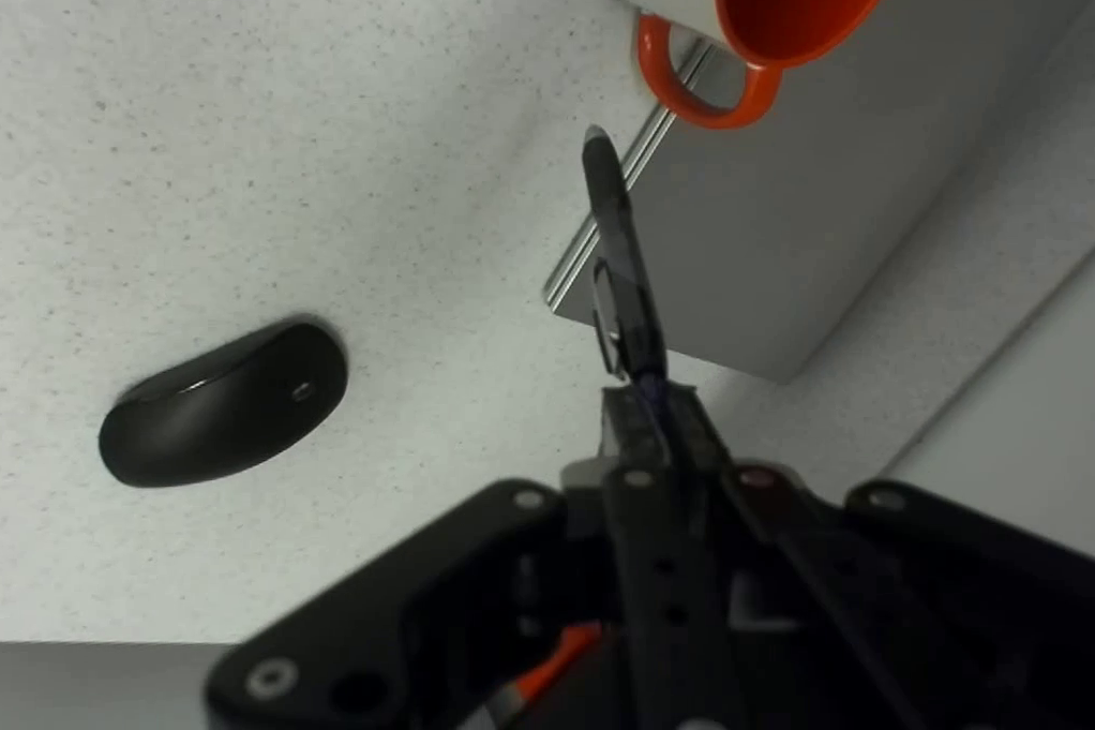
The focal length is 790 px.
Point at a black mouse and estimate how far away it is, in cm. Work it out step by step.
Position in the image: (229, 406)
Opposite edges: (201, 355), (250, 467)
Size in the image = √((250 − 201)² + (467 − 355)²) = 122 px
True size ≈ 5.9 cm
Distance from the camera = focal length × true size / size in the image = 790 × 5.9 / 122 = 38.2 cm
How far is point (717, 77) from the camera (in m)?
0.370
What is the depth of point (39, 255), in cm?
30.3
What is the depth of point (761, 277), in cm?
46.8
